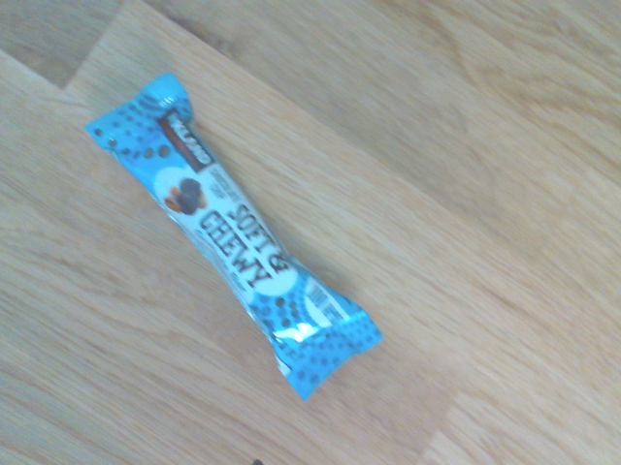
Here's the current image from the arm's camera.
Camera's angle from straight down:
6 deg
